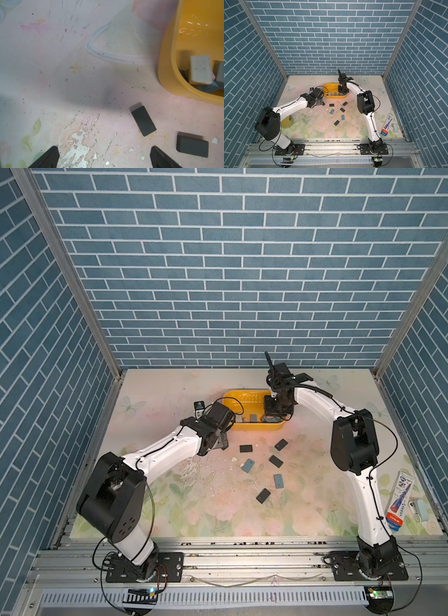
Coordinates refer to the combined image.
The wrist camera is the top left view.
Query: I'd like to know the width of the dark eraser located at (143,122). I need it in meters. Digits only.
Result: 0.025
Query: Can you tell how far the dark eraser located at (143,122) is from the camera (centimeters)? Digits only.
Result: 17.2
